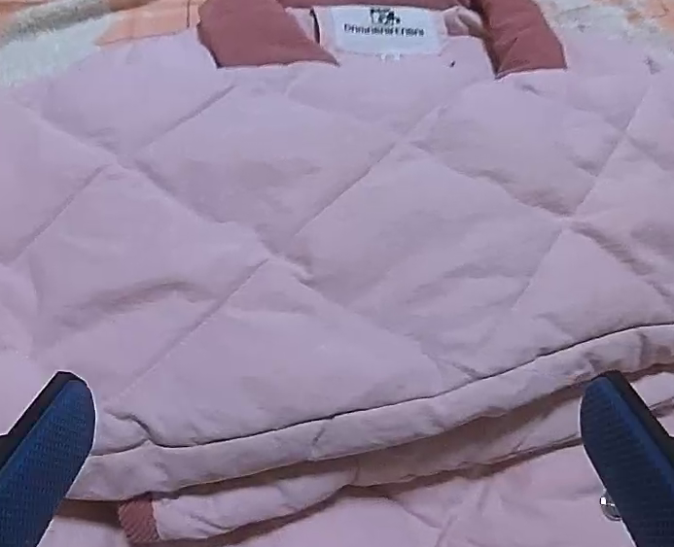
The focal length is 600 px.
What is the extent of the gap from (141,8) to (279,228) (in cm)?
27.8

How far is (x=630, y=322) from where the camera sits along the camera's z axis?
0.201 m

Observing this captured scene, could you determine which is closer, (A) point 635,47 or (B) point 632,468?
(B) point 632,468

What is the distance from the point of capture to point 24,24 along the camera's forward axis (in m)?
0.351

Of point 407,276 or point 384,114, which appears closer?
point 407,276

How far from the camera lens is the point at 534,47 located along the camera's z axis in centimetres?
35.2

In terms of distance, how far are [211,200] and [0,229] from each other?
0.265 feet

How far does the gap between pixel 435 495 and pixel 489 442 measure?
28 mm

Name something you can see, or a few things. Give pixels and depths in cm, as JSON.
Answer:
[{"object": "pink quilted jacket", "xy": [337, 219], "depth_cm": 20.7}]

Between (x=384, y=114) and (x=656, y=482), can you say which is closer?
(x=656, y=482)

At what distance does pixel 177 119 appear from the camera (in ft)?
0.750

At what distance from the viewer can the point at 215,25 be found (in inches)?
12.69

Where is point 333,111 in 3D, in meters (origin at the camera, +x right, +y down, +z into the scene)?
(-0.002, -0.066, 0.238)

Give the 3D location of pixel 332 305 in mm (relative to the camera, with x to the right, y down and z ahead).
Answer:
(-2, 10, 189)

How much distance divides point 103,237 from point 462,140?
14.2cm

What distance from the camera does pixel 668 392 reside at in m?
0.223

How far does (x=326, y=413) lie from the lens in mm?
170

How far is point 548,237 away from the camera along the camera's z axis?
8.32 inches
